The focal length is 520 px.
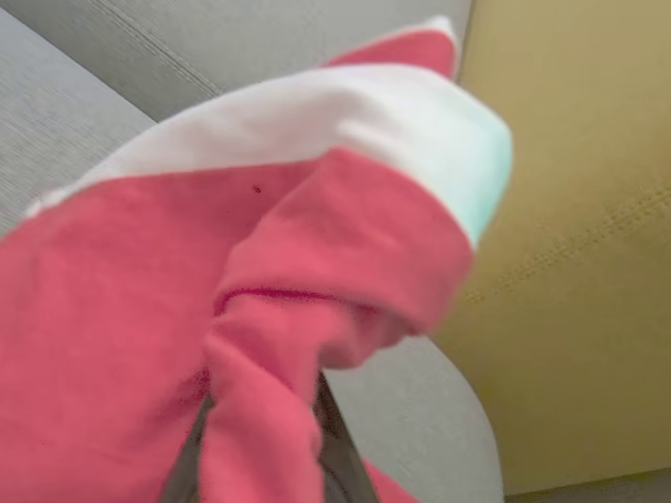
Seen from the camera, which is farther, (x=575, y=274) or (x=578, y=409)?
(x=578, y=409)

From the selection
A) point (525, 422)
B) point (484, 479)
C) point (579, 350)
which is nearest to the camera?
point (484, 479)

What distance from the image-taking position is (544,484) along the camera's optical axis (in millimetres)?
559

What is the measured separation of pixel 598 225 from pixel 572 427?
206mm

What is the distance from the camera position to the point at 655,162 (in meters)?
0.386

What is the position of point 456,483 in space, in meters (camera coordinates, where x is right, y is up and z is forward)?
(0.084, -0.160, 0.358)

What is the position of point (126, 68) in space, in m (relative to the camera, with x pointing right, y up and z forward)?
(-0.163, 0.143, 0.410)

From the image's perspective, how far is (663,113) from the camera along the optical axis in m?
0.405

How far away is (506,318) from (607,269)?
0.272 feet

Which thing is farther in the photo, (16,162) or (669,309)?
(669,309)

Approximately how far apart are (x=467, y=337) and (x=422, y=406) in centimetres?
11.3

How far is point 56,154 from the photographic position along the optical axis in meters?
0.269

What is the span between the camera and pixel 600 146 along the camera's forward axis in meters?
0.430

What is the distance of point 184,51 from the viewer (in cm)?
43.2

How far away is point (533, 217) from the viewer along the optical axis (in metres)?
0.440

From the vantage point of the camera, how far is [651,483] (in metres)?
0.508

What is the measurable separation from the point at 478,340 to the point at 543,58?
32.7cm
